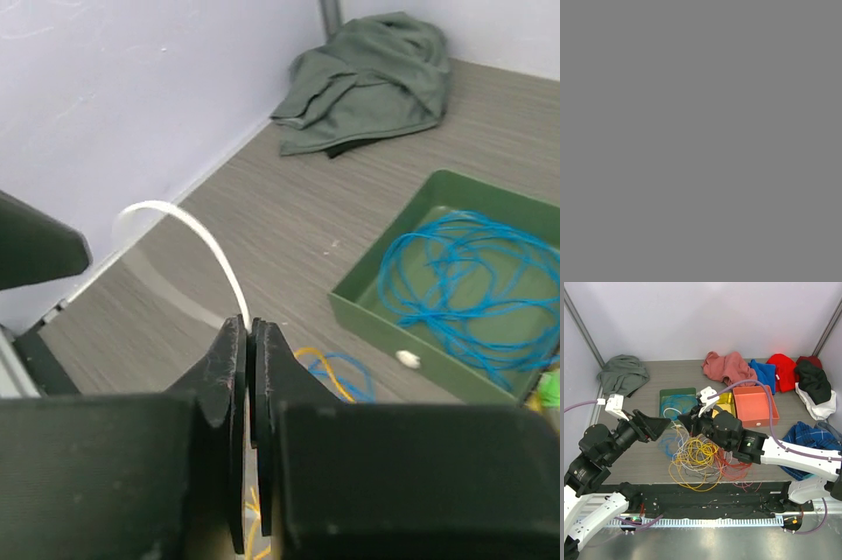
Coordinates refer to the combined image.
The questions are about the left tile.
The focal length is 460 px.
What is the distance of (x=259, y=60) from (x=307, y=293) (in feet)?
1.395

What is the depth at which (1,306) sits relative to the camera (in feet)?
2.051

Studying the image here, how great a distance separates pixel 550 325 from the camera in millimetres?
431

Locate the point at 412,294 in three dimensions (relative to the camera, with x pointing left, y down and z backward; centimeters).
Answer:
(-13.8, 1.5, -48.4)

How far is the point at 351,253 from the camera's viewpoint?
21.14 inches

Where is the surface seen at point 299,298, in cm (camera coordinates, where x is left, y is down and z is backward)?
(-2.1, 2.1, -52.2)

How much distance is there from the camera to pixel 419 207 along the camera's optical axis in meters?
0.507

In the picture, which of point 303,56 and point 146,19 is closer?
point 146,19

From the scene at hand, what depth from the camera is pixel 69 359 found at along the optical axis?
1.837 feet

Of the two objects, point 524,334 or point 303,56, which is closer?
point 524,334

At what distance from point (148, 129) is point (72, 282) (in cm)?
25.4

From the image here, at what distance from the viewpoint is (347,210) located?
57.5 centimetres

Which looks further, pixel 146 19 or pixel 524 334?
pixel 146 19

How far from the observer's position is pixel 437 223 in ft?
1.708

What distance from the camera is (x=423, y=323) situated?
0.464 m

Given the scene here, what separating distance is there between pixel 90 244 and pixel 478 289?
0.532 meters

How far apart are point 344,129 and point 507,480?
2.120 ft
